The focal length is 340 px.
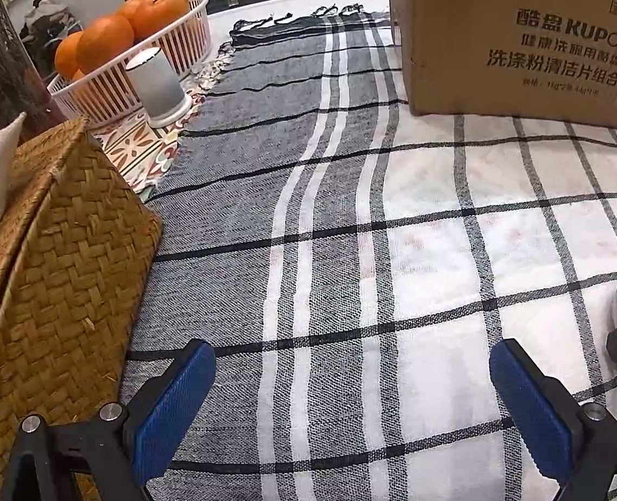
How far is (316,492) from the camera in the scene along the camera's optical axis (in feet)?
0.374

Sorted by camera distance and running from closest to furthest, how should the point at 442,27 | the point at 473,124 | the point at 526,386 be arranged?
the point at 526,386, the point at 442,27, the point at 473,124

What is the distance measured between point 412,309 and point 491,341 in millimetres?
41

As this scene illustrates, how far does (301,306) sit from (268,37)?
14.29 inches

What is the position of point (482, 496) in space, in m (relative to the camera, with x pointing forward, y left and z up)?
(0.096, -0.068, -0.104)

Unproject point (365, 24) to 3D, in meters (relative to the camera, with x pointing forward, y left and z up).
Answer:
(0.340, -0.061, 0.279)

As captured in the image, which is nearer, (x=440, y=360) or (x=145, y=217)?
(x=440, y=360)

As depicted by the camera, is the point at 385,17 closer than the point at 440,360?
No

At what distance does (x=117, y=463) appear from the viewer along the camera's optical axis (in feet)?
0.172

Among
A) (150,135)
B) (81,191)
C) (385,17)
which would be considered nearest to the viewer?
(81,191)

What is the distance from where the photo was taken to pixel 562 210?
15.8 centimetres

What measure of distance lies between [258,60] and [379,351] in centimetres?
32.4

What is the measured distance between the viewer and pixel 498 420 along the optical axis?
113 millimetres

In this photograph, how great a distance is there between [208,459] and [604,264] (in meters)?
0.233

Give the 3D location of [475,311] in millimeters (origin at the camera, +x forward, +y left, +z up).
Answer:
(141, -78, -29)

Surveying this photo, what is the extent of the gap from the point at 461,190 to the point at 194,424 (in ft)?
0.632

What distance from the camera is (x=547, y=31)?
137 millimetres

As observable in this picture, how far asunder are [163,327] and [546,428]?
179mm

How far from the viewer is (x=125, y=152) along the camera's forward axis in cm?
28.4

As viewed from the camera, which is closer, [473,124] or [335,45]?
[473,124]

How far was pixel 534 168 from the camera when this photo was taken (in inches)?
7.01

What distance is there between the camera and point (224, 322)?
166mm

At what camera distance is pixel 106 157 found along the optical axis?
15.6 cm
